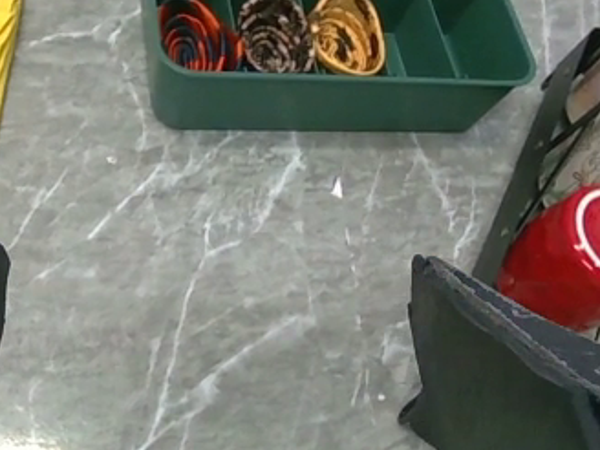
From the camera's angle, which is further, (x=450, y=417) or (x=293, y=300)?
(x=293, y=300)

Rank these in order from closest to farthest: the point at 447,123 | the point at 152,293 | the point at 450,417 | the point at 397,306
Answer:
the point at 450,417 → the point at 152,293 → the point at 397,306 → the point at 447,123

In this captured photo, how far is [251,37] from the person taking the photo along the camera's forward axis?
536mm

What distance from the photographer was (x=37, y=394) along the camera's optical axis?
17.22 inches

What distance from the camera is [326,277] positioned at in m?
0.537

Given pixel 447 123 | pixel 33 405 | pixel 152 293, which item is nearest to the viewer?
pixel 33 405

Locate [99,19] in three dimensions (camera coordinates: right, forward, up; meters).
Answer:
(-0.167, 0.576, 0.172)

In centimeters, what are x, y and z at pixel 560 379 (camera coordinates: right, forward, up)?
(3.0, 8.7, -1.8)

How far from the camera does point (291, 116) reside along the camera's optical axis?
559 mm

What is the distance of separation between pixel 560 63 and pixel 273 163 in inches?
11.64

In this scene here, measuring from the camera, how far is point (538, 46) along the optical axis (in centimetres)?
72.4

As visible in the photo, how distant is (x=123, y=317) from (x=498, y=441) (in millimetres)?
401

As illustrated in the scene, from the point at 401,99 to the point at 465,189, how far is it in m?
0.104

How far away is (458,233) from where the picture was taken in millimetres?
591

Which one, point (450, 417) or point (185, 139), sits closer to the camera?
point (450, 417)

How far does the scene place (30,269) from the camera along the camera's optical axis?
469 mm

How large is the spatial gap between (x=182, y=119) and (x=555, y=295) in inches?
11.53

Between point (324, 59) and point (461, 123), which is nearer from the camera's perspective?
point (324, 59)

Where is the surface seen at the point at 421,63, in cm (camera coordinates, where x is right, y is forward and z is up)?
(10.3, 61.8, 13.9)

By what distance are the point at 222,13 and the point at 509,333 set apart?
481mm

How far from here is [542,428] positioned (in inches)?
3.54

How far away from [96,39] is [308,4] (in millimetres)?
177

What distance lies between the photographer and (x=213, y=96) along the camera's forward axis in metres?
0.507
